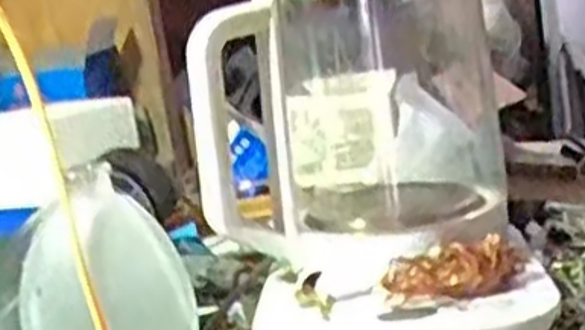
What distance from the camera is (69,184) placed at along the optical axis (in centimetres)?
55.2

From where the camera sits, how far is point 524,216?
67.7cm

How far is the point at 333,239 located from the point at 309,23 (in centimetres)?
12.7

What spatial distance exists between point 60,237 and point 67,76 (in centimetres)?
48.1

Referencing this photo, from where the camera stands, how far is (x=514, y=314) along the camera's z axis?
0.518 m

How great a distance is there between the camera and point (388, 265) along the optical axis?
56.9cm

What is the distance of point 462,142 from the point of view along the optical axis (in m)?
0.678

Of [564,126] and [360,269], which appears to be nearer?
[360,269]

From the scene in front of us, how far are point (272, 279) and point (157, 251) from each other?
0.091 metres

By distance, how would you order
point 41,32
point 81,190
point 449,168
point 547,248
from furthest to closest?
point 41,32
point 449,168
point 547,248
point 81,190

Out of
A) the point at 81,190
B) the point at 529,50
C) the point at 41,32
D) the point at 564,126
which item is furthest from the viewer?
the point at 564,126

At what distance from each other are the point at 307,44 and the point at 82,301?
0.195 metres

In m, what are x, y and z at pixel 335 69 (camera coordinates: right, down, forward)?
(0.029, -0.065, 0.682)

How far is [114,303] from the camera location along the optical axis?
573mm

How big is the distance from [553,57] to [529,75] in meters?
0.160

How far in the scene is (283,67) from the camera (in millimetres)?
589

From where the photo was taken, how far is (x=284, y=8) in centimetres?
56.2

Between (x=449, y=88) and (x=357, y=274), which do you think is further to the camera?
(x=449, y=88)

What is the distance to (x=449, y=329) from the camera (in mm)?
513

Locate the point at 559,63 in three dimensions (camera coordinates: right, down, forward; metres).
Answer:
(0.534, -0.203, 1.967)

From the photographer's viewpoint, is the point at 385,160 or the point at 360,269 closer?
the point at 360,269

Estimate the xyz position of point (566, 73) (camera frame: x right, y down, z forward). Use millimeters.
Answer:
(550, -183, 1983)
